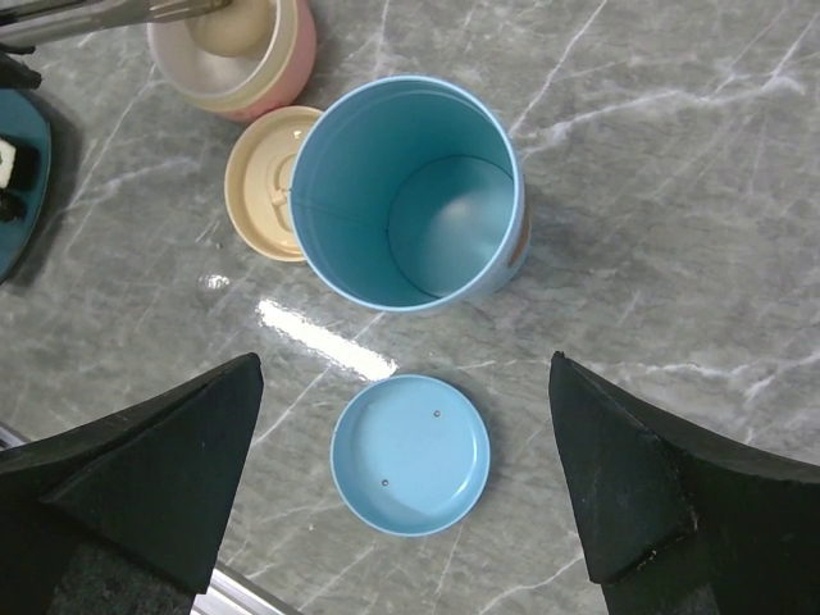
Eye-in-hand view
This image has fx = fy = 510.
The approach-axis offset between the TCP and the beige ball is 29.3 cm.
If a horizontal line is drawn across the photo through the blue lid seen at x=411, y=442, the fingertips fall above it.
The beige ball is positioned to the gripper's left.
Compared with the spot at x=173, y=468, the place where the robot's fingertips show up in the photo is higher.
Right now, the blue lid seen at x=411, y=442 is 24.1 cm from the gripper tips.
